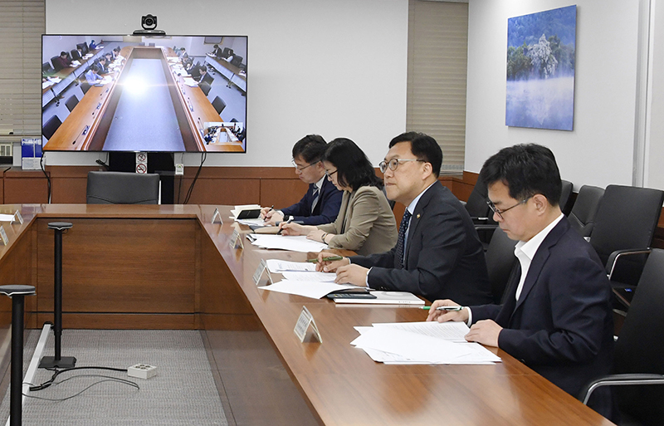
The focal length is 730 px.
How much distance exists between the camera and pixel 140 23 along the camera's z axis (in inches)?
261

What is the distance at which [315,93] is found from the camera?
693 cm

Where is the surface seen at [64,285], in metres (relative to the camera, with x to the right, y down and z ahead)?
(-1.69, 0.45, 4.62)

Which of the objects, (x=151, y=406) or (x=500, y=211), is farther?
(x=151, y=406)

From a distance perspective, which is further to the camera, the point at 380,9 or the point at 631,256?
the point at 380,9

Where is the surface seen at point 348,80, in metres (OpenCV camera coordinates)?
(0.15, -1.25, 6.97)

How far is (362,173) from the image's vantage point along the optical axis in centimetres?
388

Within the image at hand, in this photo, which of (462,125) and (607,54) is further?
(462,125)

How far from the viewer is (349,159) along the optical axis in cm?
388

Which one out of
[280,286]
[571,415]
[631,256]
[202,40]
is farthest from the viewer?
[202,40]

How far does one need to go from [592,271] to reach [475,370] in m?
0.45

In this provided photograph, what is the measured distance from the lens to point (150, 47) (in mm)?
6266

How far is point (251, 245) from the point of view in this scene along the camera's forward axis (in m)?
3.73

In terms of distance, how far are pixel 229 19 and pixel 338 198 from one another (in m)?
2.86

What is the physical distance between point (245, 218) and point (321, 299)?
2.26 m

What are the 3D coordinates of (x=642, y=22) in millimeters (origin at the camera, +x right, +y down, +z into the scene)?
(1906, -1165, 4500)

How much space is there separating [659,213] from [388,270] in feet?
6.76

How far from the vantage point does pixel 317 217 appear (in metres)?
4.59

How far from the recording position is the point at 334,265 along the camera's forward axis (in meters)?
2.97

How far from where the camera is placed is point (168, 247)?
468 cm

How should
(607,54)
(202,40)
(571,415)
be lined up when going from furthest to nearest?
1. (202,40)
2. (607,54)
3. (571,415)

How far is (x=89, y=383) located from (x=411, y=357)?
246 cm

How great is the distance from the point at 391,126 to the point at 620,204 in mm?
3109
